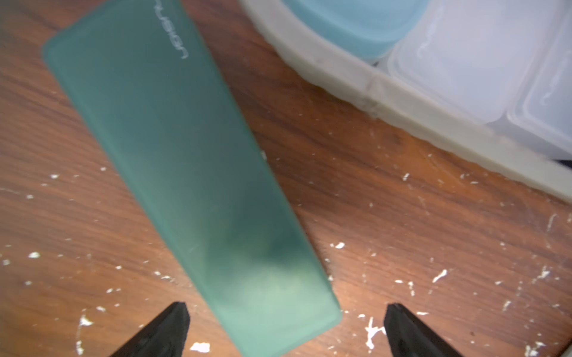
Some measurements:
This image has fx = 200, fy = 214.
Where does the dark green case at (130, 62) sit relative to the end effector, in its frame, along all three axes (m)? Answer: left 0.075 m, up 0.095 m and forward 0.049 m
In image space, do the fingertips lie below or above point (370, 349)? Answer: above
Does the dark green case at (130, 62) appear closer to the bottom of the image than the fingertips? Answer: no
